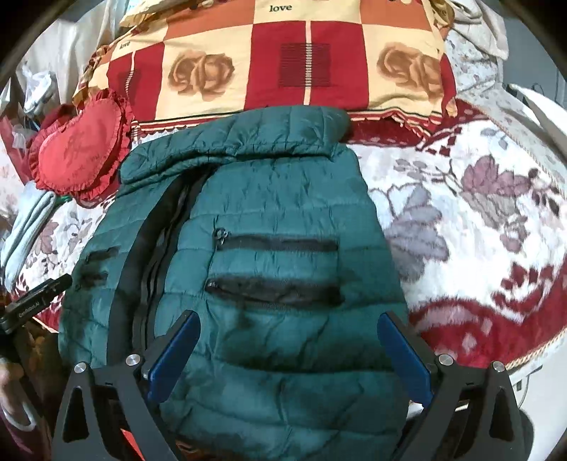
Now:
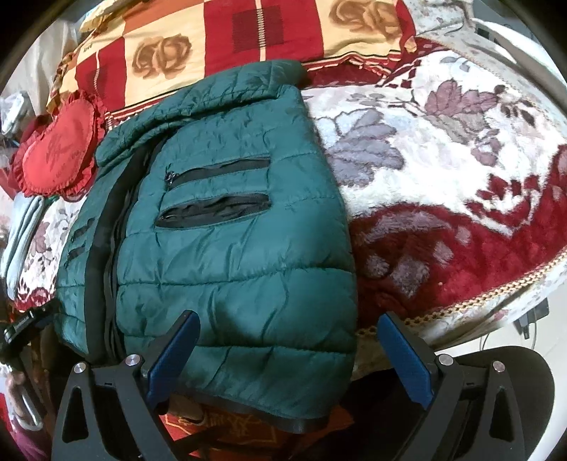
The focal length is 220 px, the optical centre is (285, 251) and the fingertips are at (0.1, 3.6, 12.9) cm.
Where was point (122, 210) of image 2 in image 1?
[155, 253]
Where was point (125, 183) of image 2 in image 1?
[158, 221]
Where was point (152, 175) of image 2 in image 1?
[194, 222]
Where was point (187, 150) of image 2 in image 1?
[238, 203]
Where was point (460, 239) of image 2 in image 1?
[484, 330]
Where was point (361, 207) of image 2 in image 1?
[412, 302]
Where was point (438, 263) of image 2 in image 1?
[464, 351]
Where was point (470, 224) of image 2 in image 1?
[493, 315]
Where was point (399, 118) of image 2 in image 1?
[443, 199]
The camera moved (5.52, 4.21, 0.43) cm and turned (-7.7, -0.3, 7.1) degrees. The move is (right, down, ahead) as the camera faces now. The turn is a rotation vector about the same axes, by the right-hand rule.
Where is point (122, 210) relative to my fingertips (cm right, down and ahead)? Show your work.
In image 1: (155, 253)
Lens distortion: too large to triangulate
Estimated depth: about 20.7 cm
Right of the camera: about -19.7 cm
Down from the camera: about -4.9 cm
Offset = (right, down, depth) - fingertips = (-19.7, -4.9, 20.7) - (0.1, 3.6, 12.9) = (-19.8, -8.5, 7.8) cm
Between the fingers? no
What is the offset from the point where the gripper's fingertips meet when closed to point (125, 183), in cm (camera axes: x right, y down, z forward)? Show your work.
In image 1: (158, 221)
Lens distortion: too large to triangulate
Estimated depth: about 22.6 cm
Right of the camera: about -21.5 cm
Down from the camera: about -9.2 cm
Offset = (right, down, depth) - fingertips = (-21.5, -9.2, 22.6) - (0.1, 3.6, 12.9) = (-21.6, -12.8, 9.7) cm
Between the fingers? no
